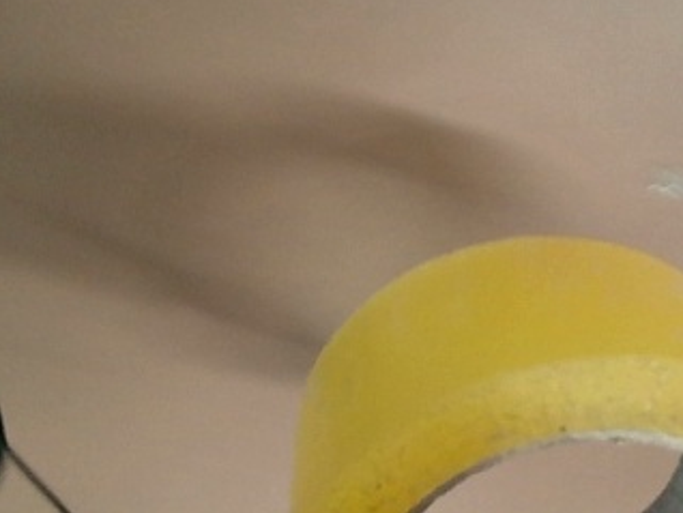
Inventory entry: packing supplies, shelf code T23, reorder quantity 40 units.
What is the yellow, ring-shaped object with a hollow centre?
A roll of tape
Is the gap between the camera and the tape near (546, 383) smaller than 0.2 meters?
Yep
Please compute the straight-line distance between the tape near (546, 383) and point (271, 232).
About 0.167 meters apart.
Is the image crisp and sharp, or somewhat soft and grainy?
The image is somewhat soft and grainy.
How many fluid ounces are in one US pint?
16 fluid ounces
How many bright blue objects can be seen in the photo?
None
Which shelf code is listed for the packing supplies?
The shelf code listed is T23.
